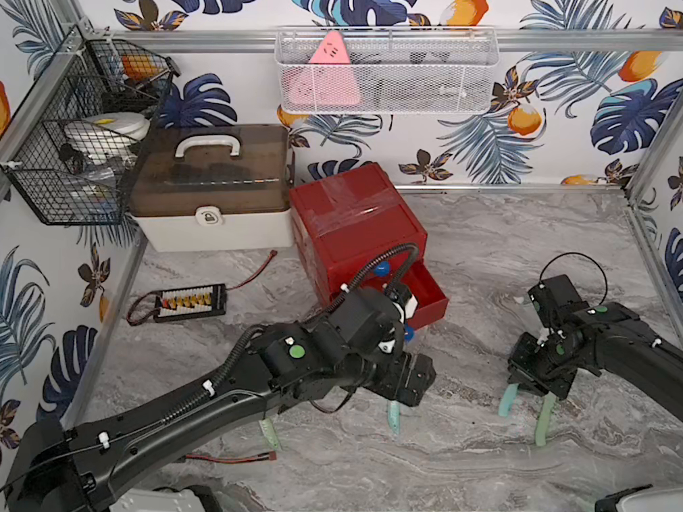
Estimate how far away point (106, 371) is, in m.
0.953
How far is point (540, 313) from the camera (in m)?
0.748
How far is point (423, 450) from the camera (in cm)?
85.6
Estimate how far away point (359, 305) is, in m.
0.559
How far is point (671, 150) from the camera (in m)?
1.131
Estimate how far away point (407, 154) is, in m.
1.211
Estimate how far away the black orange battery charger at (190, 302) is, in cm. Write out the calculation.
Endpoints: (154, 307), (225, 298)
True span ~ 14.2 cm
Apparent span = sqrt((225 - 154)**2 + (307 - 298)**2) = 72 px
Focal length ~ 500 px
Depth = focal length * true span / apparent span = 500 * 14.2 / 72 = 98.6 cm
